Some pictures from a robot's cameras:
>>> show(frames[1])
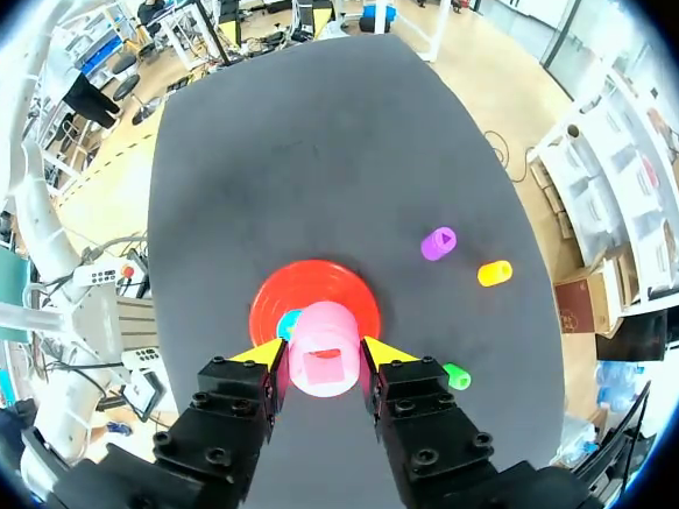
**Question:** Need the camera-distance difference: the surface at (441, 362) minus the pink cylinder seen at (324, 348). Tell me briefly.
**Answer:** Around 18.4 cm, I think.

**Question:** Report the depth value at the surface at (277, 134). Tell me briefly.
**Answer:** Roughly 39.4 cm.

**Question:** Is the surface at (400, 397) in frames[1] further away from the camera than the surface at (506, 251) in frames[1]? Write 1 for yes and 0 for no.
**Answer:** 0

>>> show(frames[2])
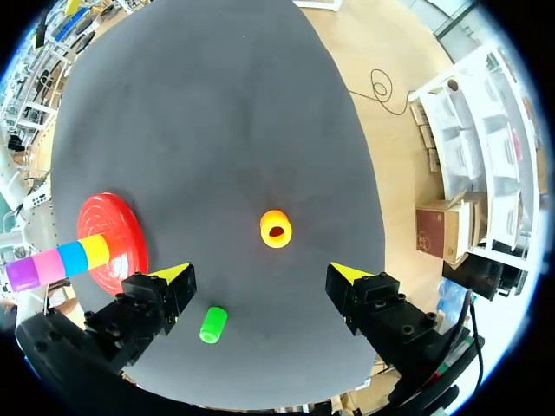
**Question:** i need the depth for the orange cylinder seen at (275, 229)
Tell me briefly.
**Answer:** Depth: 17.9 cm.

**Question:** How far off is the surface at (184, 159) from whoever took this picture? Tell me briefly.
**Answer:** Somewhere near 21.0 cm.

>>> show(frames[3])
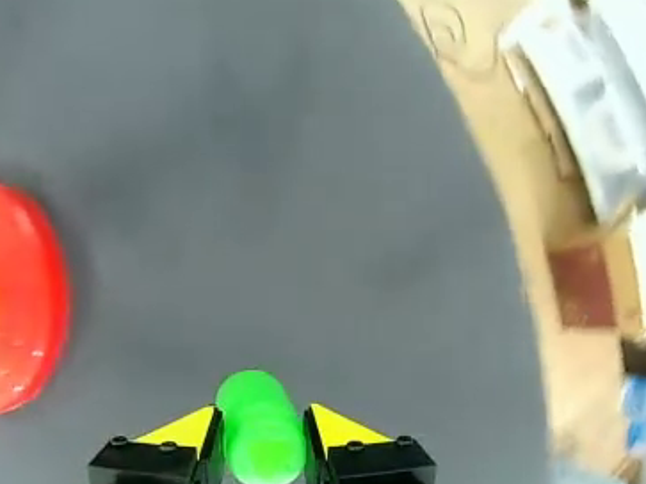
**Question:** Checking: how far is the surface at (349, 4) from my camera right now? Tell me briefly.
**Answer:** The camera is 27.9 cm from the surface at (349, 4).

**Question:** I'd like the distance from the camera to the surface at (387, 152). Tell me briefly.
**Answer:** The camera is 26.6 cm from the surface at (387, 152).

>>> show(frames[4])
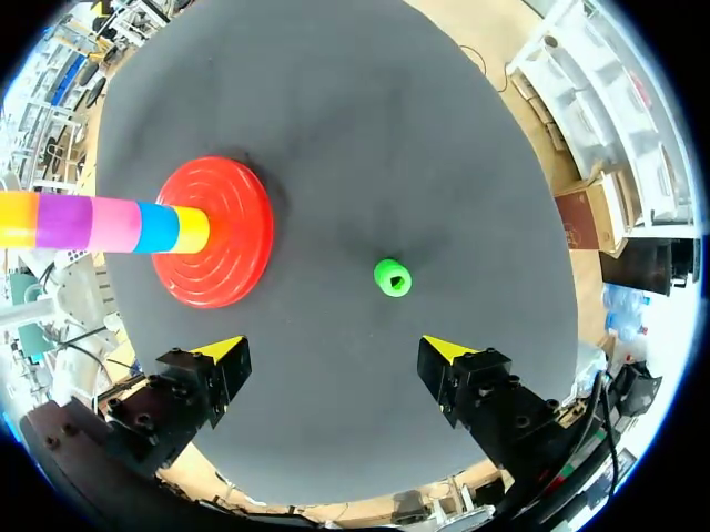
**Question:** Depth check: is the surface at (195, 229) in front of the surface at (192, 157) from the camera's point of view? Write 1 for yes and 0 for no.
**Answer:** 1

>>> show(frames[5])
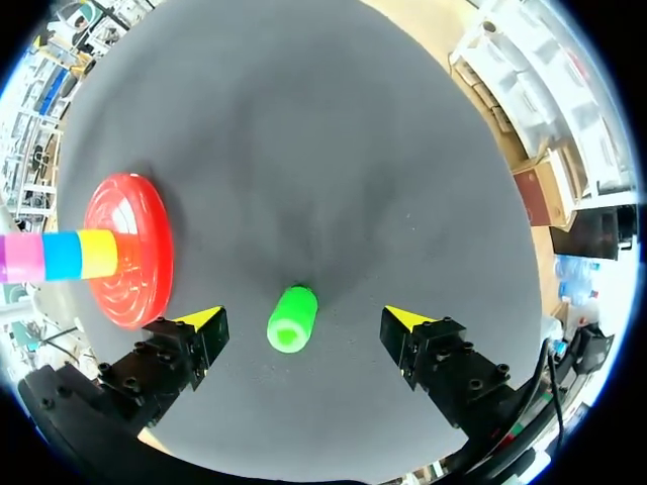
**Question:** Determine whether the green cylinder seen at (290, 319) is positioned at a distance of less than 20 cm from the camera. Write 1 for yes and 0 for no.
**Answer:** 1

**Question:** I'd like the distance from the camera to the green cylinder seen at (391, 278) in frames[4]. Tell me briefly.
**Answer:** It's about 18.1 cm away.

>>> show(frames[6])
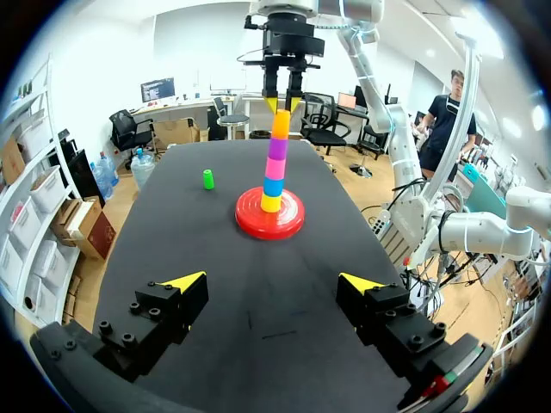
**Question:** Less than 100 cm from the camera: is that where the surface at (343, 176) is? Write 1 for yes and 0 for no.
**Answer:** 0

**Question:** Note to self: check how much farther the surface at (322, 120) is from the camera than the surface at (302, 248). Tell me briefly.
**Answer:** Estimated 207.3 cm.

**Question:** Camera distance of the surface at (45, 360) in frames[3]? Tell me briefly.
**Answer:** 18.4 cm from the camera.

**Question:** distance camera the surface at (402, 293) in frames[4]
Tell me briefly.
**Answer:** 17.3 cm from the camera.

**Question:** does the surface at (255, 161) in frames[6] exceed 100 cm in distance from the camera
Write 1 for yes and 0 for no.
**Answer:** 0

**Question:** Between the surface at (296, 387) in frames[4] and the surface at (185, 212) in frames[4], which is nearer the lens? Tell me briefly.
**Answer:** Closer: the surface at (185, 212) in frames[4]

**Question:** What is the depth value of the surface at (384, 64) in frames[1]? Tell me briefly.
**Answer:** 42.9 cm from the camera.

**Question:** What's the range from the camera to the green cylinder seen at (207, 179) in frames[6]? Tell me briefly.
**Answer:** 50.8 cm.

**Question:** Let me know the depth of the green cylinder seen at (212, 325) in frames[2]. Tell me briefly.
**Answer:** Close to 18.4 cm.

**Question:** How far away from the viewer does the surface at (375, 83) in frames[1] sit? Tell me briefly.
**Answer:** 41.5 cm.

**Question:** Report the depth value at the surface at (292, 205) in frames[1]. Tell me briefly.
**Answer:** About 36.1 cm.

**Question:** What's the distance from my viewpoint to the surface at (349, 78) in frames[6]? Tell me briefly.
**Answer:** The depth is 242.5 cm.

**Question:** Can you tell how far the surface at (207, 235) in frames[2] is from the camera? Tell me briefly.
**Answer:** Around 21.5 cm.

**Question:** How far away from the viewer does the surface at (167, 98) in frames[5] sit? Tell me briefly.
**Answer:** 16.9 cm.

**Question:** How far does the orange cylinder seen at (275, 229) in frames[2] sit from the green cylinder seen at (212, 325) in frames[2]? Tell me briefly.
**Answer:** ~14.8 cm

